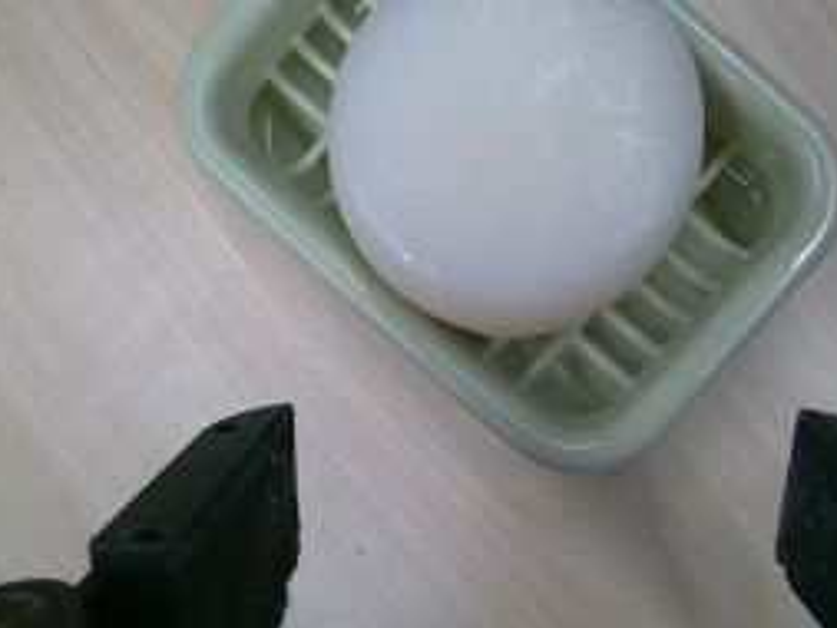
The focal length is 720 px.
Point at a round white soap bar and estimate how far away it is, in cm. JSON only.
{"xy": [514, 117], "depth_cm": 11.7}
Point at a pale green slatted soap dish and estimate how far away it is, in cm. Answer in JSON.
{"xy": [580, 391], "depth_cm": 15.6}
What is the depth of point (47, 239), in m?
0.18
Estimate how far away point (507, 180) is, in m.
0.12
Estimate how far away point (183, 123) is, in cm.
14.4
